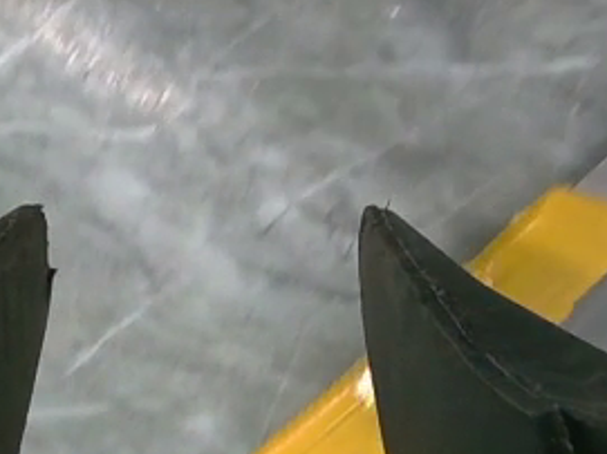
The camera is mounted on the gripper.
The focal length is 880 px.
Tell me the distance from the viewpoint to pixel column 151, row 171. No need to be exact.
approximately 23 centimetres
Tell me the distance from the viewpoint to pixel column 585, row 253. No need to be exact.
approximately 21 centimetres
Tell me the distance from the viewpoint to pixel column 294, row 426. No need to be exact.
approximately 23 centimetres
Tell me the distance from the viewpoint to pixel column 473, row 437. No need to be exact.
approximately 8 centimetres
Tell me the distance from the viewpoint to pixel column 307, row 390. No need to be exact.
approximately 24 centimetres
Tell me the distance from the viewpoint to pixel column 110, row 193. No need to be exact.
approximately 23 centimetres
